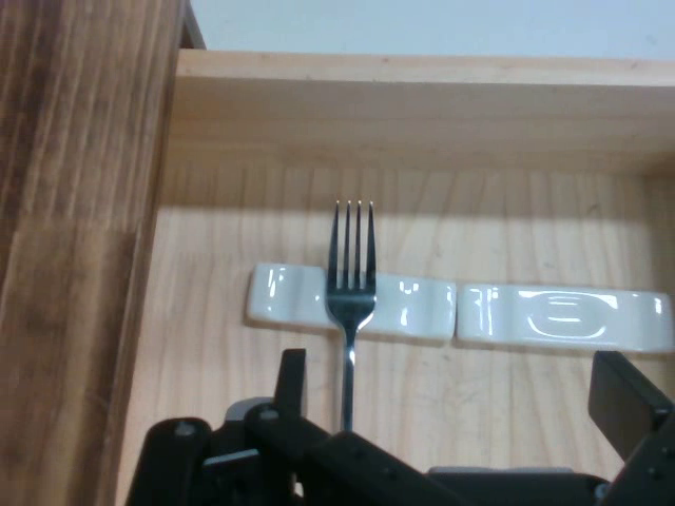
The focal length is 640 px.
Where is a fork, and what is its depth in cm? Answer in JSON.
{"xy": [350, 294], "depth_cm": 35.2}
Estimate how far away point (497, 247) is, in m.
0.374
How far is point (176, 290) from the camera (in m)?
0.371
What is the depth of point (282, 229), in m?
0.382
